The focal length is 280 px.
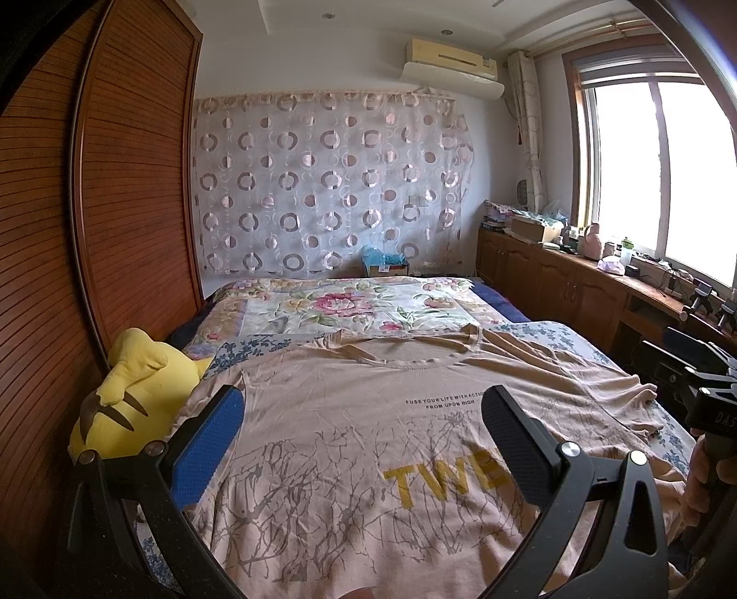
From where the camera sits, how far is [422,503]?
0.192 m

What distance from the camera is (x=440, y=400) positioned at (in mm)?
317

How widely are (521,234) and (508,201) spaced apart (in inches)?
24.12

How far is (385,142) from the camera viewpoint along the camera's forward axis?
184.9cm

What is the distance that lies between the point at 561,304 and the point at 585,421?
1.463m

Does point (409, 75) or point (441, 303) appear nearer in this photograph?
point (441, 303)

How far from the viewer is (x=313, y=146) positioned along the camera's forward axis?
179.3 centimetres

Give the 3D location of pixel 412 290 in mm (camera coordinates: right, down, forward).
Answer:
(262, -103, 1428)

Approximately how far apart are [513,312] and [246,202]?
1.878 metres

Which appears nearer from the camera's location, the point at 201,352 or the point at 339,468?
the point at 339,468

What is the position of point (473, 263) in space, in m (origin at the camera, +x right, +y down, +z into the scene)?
(0.975, -0.406, 2.307)

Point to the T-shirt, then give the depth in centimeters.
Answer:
(350, 415), 29.5 centimeters

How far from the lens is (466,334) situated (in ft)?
1.477

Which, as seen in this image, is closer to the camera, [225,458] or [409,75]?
[225,458]

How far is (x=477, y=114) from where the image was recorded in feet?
5.926

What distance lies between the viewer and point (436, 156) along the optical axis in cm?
192.7

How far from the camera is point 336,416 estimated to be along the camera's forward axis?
0.293 m

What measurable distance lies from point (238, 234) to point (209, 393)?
6.318 feet
